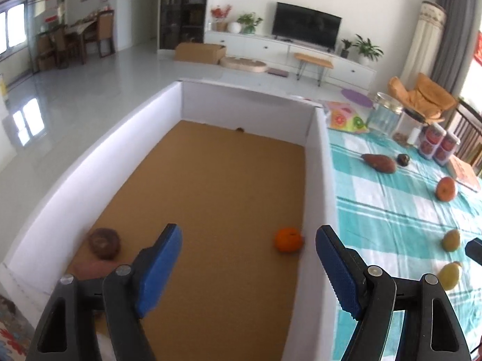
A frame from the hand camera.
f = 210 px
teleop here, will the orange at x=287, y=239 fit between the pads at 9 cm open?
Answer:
Yes.
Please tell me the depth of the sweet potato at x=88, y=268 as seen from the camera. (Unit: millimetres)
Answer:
190
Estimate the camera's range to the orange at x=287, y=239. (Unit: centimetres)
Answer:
25.6
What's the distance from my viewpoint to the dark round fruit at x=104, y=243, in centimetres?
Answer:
20.8
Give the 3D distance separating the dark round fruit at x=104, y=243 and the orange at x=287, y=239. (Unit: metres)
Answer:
0.230
